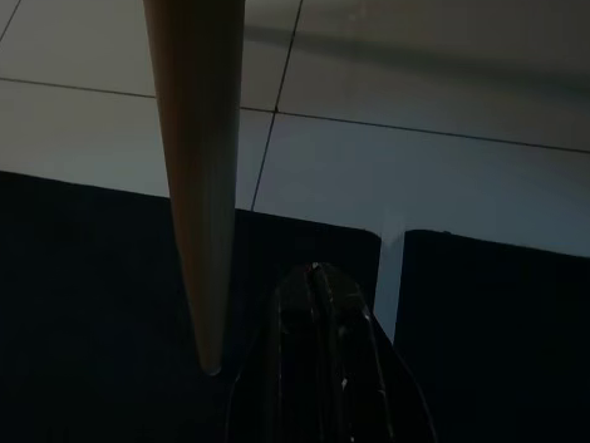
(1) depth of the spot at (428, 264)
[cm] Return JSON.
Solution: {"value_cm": 76.5}
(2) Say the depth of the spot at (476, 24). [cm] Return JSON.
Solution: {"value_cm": 92.0}
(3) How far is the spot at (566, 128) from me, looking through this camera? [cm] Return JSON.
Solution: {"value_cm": 85.2}
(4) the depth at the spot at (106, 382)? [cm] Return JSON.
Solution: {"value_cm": 72.5}
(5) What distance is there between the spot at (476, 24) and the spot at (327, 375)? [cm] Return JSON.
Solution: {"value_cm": 97.9}
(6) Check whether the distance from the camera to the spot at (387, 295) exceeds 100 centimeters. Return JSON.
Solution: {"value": false}
